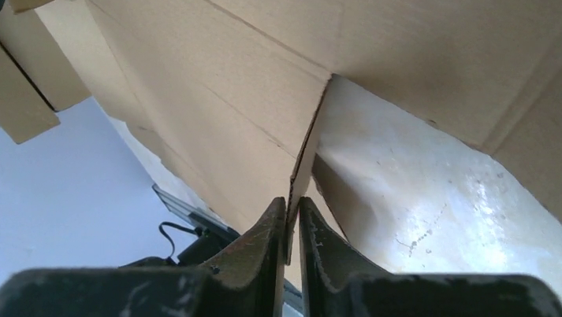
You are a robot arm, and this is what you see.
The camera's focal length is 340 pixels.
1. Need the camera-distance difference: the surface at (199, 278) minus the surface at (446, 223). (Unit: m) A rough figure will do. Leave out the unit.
-0.11
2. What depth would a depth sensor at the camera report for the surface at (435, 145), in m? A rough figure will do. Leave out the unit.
0.12
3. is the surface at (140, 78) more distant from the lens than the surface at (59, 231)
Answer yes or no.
no
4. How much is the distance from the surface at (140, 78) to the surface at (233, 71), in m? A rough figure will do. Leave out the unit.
0.18
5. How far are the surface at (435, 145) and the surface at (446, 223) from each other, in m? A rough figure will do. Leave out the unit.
0.04
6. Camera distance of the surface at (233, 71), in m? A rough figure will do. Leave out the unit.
0.20
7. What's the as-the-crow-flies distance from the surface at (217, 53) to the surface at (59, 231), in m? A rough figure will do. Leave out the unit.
0.65
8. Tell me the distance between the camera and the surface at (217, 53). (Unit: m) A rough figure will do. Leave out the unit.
0.20
